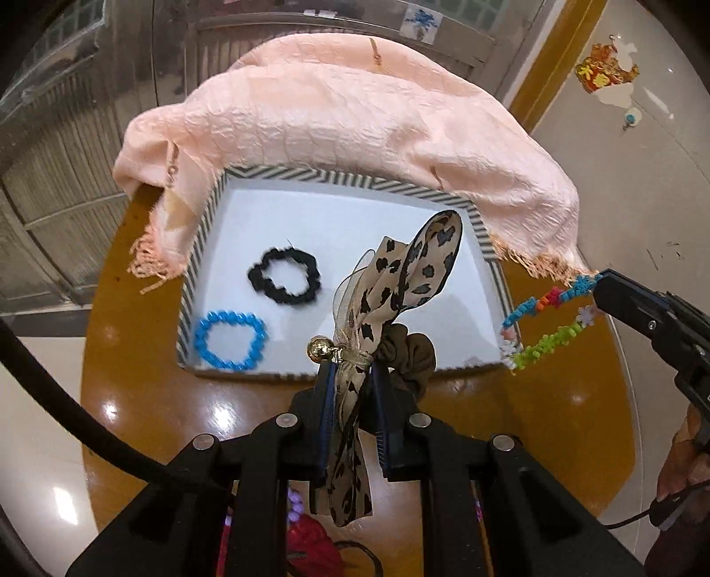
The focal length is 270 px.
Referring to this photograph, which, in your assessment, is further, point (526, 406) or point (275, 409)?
point (526, 406)

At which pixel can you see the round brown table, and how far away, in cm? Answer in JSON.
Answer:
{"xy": [133, 391], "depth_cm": 17.6}

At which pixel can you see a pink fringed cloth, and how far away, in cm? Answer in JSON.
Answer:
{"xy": [346, 120], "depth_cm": 25.3}

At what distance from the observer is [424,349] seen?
132 mm

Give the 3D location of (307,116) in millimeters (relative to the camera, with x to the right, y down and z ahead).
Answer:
(-51, -190, 238)

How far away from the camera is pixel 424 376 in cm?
13.0

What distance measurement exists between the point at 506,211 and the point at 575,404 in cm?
31.4

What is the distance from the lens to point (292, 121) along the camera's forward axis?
23.4 cm

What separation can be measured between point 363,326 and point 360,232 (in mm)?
211

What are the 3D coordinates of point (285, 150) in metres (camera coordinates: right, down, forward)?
(-0.077, -0.162, 0.261)

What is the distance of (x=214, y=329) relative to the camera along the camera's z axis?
0.221 meters

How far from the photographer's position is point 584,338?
1.149 ft

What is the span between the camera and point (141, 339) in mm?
200

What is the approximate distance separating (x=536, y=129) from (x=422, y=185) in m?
0.544

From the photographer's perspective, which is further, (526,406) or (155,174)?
(526,406)

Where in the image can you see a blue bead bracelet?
(231,340)

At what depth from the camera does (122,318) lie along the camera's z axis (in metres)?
0.202

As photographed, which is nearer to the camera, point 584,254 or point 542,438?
point 542,438

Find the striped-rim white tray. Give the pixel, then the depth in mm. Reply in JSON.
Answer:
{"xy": [250, 173], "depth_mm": 279}

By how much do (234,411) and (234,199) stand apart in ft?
0.770

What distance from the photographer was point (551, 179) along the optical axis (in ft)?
1.019

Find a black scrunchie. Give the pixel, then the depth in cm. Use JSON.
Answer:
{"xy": [284, 275], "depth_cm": 26.3}

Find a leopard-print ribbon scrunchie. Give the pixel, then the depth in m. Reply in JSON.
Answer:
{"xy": [400, 284], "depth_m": 0.104}
